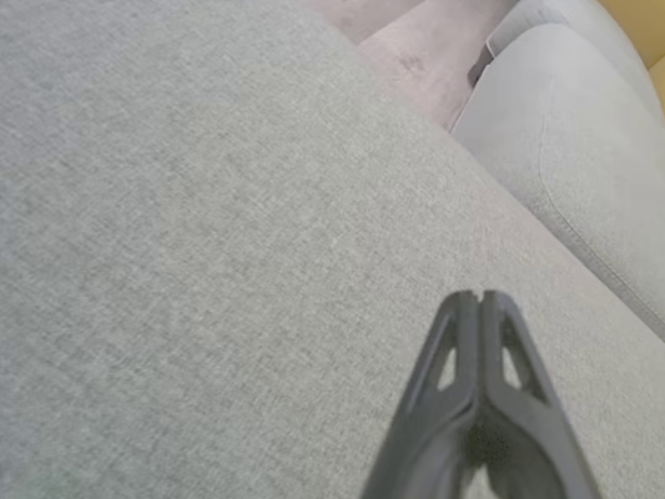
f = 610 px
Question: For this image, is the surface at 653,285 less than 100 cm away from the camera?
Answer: Yes.

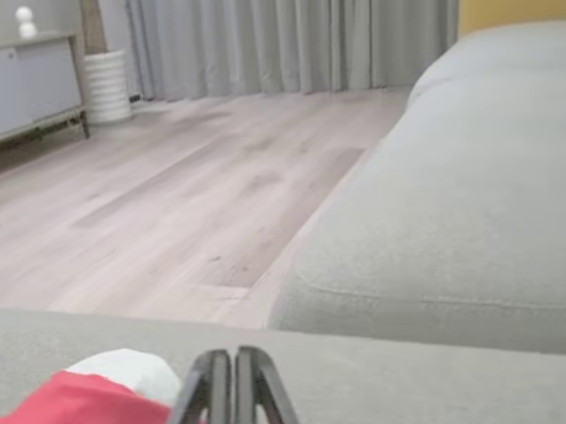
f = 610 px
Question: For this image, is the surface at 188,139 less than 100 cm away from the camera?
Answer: No.

